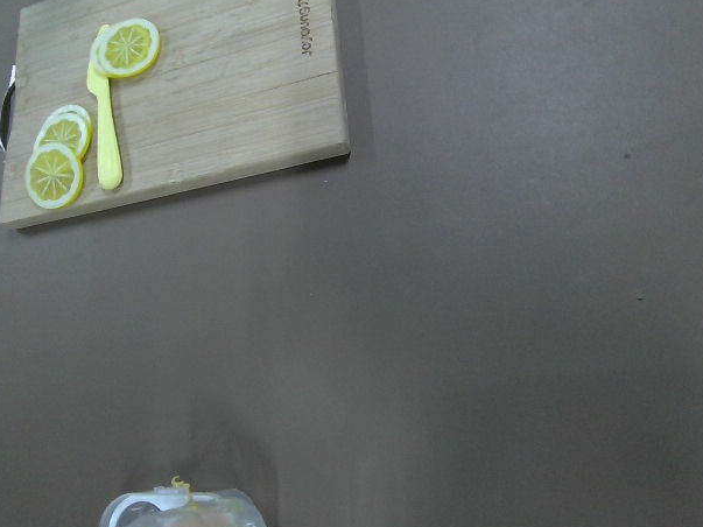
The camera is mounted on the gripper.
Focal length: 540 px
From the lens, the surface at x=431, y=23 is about 42.5 cm away.
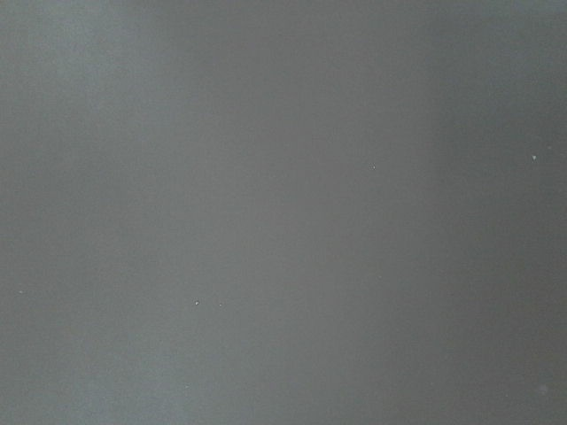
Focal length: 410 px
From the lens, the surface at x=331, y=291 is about 37.0 cm away.
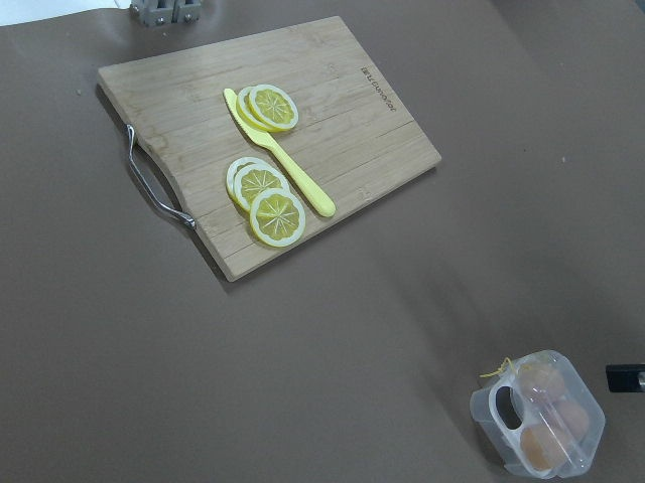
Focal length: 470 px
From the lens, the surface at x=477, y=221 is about 60.9 cm away.
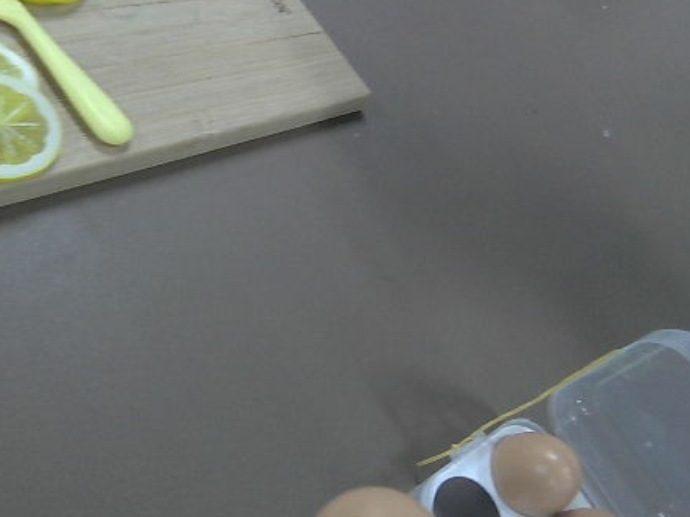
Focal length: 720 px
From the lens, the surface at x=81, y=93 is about 39.0 cm away.
